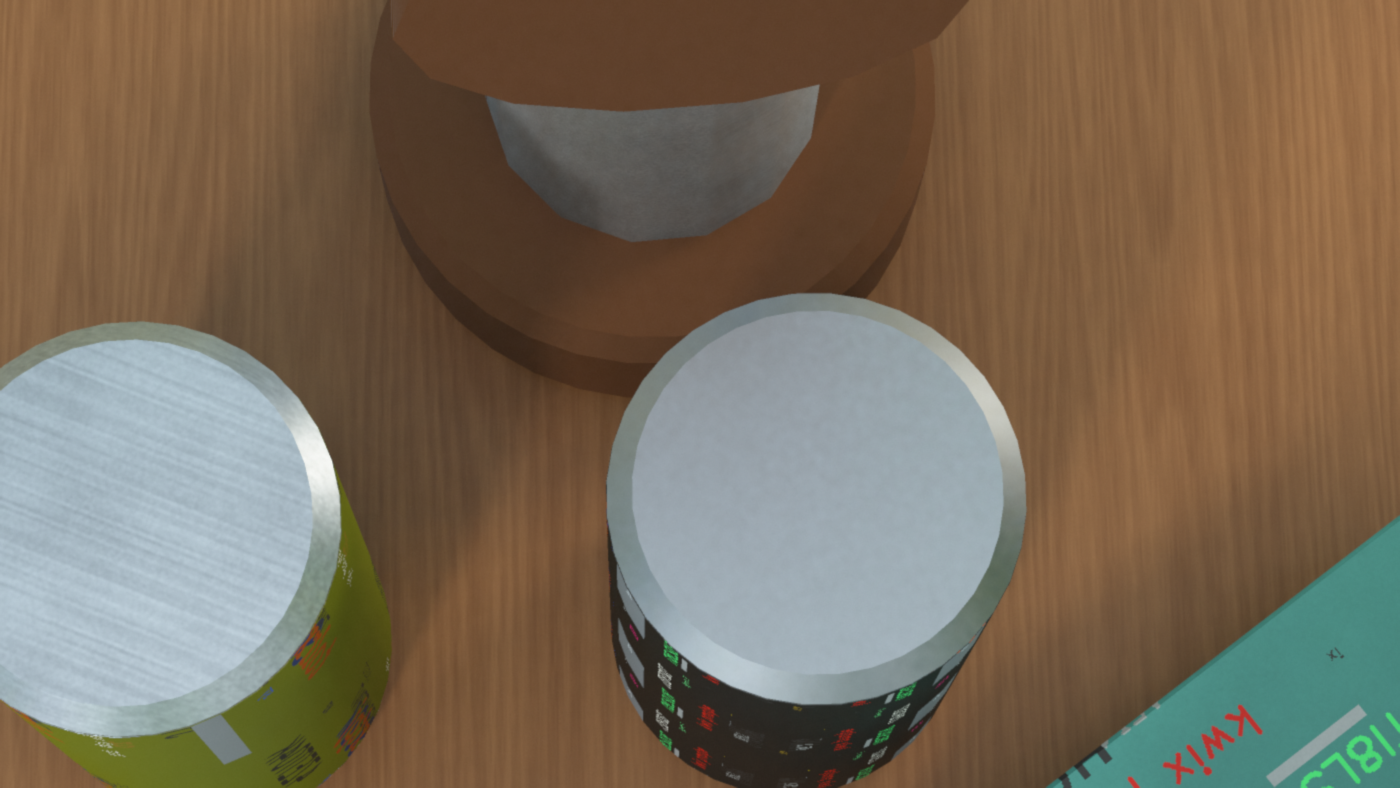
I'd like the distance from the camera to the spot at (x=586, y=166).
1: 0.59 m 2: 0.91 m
1: 0.59 m
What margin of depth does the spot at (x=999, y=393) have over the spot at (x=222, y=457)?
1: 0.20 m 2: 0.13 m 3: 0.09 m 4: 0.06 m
2: 0.13 m
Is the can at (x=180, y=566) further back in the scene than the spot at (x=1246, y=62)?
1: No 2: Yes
1: No
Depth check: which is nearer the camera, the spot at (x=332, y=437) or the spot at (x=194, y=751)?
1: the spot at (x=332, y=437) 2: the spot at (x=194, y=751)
2: the spot at (x=194, y=751)
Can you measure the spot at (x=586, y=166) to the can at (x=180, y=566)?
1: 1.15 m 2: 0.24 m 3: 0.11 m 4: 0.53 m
3: 0.11 m
